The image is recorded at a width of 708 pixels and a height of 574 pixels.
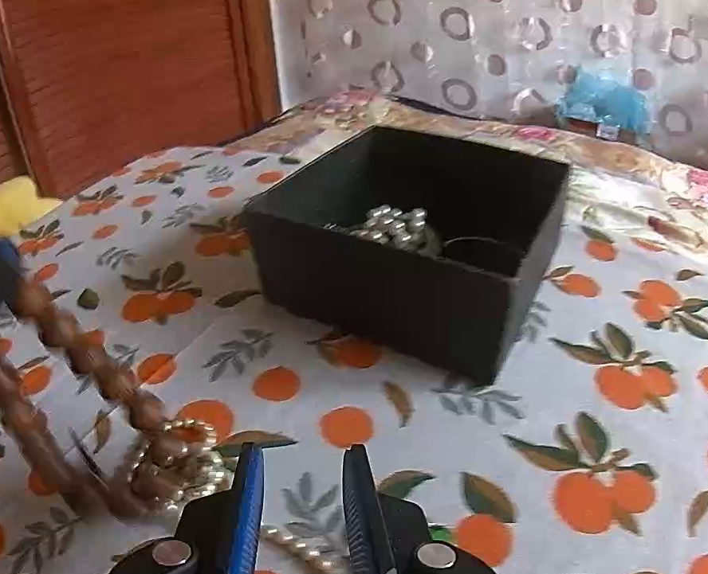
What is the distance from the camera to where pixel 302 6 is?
2.044 m

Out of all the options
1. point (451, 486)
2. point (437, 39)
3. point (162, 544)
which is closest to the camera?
point (162, 544)

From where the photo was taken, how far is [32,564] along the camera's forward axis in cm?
13.6

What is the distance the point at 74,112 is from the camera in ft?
2.818

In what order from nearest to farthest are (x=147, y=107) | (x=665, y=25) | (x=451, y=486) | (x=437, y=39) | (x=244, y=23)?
1. (x=451, y=486)
2. (x=147, y=107)
3. (x=244, y=23)
4. (x=665, y=25)
5. (x=437, y=39)

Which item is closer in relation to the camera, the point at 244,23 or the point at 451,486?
the point at 451,486

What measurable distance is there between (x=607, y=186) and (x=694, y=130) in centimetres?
101.6

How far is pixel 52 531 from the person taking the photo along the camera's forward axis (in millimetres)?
150

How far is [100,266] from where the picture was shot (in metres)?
0.302

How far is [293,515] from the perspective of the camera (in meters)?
0.160

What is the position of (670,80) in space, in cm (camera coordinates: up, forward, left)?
(85.4, 153.8, -127.6)

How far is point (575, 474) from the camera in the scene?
166 mm

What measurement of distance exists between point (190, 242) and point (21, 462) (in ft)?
0.594

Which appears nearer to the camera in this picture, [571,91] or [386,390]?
[386,390]

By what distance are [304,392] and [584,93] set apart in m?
1.992

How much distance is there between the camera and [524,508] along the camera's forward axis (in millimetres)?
157

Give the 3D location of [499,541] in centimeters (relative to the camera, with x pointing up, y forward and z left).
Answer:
(-8.6, 14.8, -5.2)

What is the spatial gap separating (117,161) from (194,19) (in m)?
0.437

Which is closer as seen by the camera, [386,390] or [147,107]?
[386,390]

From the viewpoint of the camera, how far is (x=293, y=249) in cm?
21.9

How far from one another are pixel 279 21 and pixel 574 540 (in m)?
2.457

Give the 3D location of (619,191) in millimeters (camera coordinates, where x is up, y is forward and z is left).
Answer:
(237, 1029, -628)

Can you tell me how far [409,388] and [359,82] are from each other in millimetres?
2204
